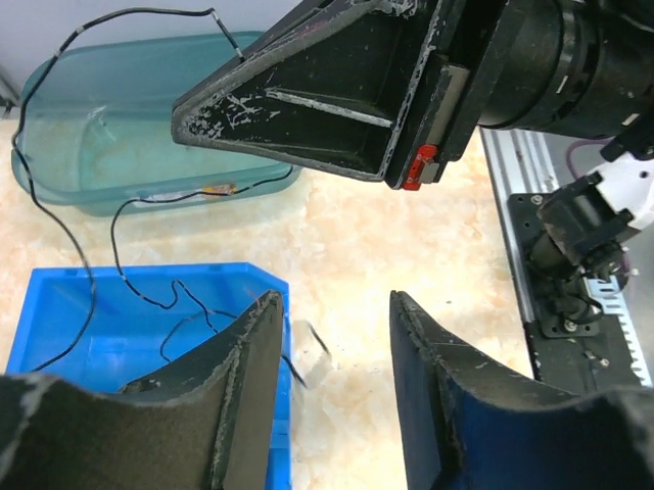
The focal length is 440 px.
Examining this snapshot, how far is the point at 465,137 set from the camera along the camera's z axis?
16.3cm

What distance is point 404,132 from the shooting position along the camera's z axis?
16.3 centimetres

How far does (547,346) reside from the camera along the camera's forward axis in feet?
1.67

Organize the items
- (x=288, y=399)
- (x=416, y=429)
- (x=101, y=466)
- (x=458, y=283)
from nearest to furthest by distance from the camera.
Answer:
(x=101, y=466)
(x=416, y=429)
(x=288, y=399)
(x=458, y=283)

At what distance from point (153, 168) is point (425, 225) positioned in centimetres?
37.5

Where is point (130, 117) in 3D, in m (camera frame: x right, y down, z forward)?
(-0.287, -0.186, 0.646)

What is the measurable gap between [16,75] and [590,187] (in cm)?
79.0

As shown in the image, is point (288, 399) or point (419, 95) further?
point (288, 399)

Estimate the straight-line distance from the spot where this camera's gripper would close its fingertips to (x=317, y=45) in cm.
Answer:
8.7

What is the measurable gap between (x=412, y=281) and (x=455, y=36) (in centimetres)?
41.8

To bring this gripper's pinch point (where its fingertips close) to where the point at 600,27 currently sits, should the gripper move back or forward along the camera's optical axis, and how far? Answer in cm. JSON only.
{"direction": "forward", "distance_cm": 2.6}

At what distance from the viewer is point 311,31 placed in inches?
5.64

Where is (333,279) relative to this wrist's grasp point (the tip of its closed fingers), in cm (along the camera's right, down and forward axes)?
(0.6, 2.3, 39.4)

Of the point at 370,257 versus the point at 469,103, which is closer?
the point at 469,103

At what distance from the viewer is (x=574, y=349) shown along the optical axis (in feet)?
1.66

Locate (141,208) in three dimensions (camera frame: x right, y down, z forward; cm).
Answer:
(-23.3, -4.6, 55.8)

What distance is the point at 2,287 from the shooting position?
0.53 meters

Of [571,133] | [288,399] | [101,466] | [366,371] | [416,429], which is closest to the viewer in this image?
[101,466]

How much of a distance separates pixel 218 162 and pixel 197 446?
1.915 ft

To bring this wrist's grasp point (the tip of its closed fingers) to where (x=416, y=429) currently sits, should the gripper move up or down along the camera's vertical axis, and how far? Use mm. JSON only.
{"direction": "down", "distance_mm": 19}

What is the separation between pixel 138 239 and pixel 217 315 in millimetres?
151

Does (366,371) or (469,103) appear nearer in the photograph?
(469,103)

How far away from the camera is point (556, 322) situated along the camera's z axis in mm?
515

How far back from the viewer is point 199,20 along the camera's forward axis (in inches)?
23.44

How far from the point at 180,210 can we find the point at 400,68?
1.565ft

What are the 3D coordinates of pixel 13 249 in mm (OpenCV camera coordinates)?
(-389, 6, 551)

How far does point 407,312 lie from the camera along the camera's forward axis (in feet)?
0.39
